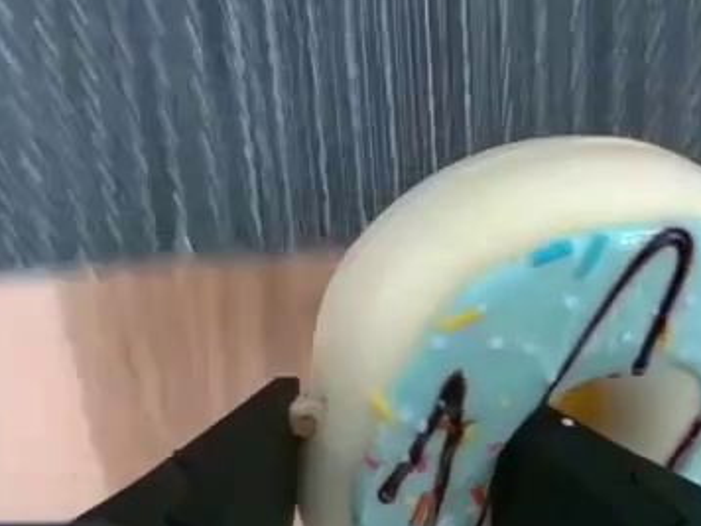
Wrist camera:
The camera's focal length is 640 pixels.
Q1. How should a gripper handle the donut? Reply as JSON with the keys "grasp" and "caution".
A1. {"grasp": "close the fingers on either side of the ring, with one finger in the hole", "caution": "grip gently to avoid squashing it or marking the decorated top"}

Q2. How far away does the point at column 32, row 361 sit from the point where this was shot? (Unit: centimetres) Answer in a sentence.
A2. The z-distance from the camera to the point at column 32, row 361 is 14.1 centimetres.

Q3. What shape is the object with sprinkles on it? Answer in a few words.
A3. A ring with a central hole

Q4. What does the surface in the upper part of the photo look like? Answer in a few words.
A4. Dark grey with pale streaks

